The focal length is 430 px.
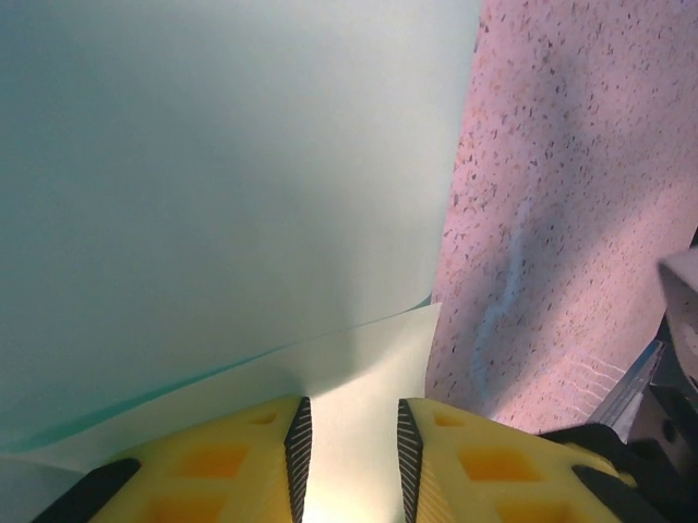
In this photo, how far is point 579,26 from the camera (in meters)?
0.128

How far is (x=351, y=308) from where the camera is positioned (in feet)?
0.317

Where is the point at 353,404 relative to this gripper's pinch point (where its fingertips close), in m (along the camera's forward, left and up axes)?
(0.016, 0.000, -0.003)

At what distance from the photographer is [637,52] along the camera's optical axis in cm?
16.6

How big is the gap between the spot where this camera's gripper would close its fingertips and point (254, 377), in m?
0.025

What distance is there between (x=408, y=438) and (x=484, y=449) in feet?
0.055

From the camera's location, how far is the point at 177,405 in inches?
2.88

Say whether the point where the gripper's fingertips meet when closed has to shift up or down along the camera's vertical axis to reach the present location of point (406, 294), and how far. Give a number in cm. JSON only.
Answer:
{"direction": "up", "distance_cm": 2.6}

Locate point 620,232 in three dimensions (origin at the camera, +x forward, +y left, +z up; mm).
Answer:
(232, -149, 16)

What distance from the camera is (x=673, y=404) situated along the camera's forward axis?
0.130 m

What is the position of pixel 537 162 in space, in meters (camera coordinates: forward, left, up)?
(0.137, -0.061, 0.032)

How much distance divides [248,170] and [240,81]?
0.044 ft

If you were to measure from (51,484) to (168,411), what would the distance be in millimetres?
18

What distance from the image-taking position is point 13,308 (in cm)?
5.3

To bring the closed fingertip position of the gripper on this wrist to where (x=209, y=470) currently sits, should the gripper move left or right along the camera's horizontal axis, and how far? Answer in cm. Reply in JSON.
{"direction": "left", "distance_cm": 2.2}

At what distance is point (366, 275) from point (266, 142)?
40 mm

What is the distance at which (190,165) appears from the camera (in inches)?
2.44

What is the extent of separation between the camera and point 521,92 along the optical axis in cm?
11.7

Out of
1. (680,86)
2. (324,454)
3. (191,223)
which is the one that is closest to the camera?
(191,223)

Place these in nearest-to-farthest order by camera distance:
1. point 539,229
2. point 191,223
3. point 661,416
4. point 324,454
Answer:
point 191,223
point 324,454
point 661,416
point 539,229

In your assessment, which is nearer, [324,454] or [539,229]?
[324,454]

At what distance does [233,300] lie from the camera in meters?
0.074

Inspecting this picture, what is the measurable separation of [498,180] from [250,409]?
0.092 m

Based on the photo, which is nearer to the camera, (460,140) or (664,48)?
(460,140)

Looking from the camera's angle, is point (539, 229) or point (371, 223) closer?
point (371, 223)

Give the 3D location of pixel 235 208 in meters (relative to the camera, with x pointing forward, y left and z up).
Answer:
(0.069, 0.018, 0.008)
